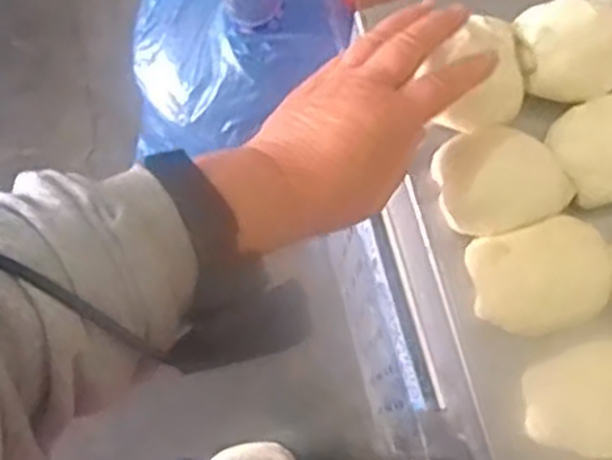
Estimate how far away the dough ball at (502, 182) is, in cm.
51.4
